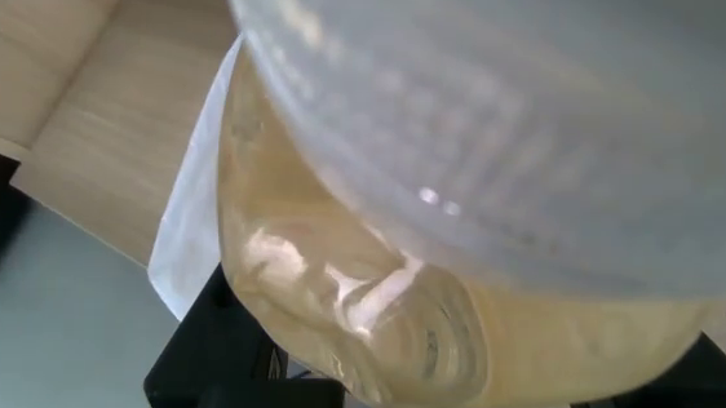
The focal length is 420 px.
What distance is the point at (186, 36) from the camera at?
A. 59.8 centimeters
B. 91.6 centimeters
A
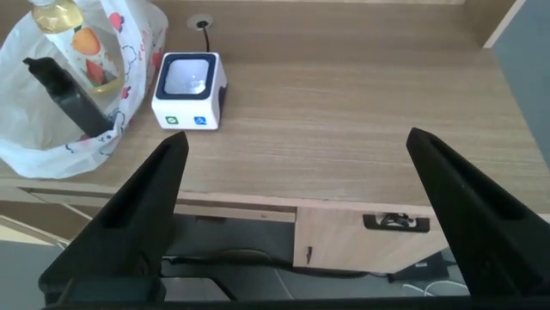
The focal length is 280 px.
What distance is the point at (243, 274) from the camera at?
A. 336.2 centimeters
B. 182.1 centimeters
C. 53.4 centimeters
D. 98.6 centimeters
D
